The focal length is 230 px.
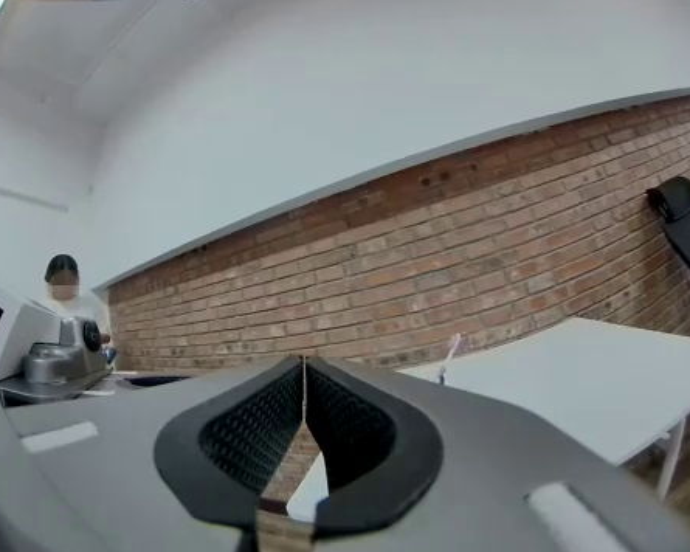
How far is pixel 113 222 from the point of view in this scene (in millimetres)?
1072

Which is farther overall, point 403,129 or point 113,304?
point 113,304

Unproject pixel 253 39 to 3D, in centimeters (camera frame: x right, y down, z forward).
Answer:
(-46.1, -128.5, 82.3)

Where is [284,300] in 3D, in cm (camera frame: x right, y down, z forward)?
(-23.7, 9.9, 91.6)

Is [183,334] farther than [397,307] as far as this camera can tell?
Yes

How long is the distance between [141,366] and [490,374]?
1.76m

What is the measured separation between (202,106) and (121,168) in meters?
0.86

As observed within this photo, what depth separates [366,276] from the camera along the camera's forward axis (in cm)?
84.1

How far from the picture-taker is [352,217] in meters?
0.86

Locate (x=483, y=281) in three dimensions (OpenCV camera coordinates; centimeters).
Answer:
(45.6, 2.9, 74.8)

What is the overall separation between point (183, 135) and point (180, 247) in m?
0.63

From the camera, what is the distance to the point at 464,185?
762 mm

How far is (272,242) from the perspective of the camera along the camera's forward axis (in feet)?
3.07

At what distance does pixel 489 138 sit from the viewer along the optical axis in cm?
66.5

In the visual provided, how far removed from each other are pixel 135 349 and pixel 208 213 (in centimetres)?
113.2

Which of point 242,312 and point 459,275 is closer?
point 459,275

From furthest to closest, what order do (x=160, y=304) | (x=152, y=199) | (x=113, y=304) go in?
1. (x=113, y=304)
2. (x=160, y=304)
3. (x=152, y=199)

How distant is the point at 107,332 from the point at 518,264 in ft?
7.80

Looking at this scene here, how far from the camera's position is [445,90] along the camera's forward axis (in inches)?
24.96

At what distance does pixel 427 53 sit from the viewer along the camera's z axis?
2.098 ft

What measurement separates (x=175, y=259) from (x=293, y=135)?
924 millimetres

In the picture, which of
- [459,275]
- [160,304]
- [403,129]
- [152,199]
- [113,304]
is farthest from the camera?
[113,304]

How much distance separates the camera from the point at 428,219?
793mm
